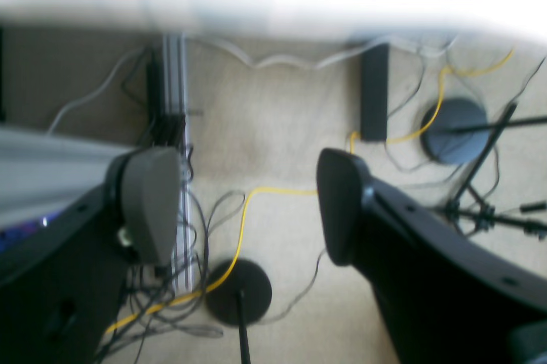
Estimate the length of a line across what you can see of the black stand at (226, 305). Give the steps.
True size ≈ 19.0 cm
Endpoints: (206, 298), (261, 317)
Size in the image = √((261 - 206)² + (317 - 298)²) = 58 px
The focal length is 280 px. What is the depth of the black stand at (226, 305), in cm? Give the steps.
Depth = focal length × true size / size in the image = 280 × 19.0 / 58 = 91.7 cm
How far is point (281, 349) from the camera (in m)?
0.946
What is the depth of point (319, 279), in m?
0.936
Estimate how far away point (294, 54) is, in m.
0.875
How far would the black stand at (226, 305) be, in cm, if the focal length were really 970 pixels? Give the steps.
Depth = focal length × true size / size in the image = 970 × 19.0 / 58 = 317.8 cm
